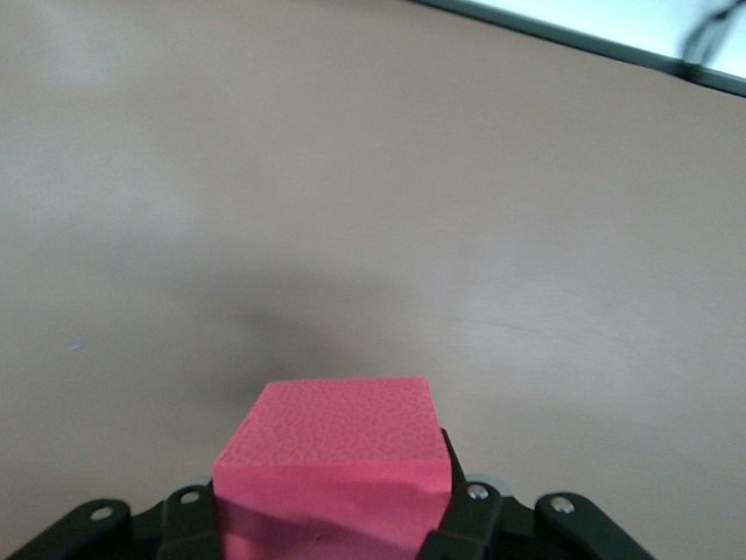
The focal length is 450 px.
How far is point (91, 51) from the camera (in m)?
0.355
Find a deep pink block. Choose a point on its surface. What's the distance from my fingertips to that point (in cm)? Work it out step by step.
Where the fingertips would meet: pixel (346, 446), depth ≈ 16.4 cm
Deep pink block: pixel (332, 471), depth ≈ 11.1 cm
Forward = object depth − fingertip depth = 11.1 − 16.4 = -5.3 cm
Right of the fingertips ≈ 0.0 cm
Down from the fingertips ≈ -1.3 cm
Total distance = √(forward² + right² + down²) = √((-5.3)² + 0.0² + (-1.3)²) = 5.5 cm
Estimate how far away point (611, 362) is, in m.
0.327
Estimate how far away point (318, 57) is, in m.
0.347
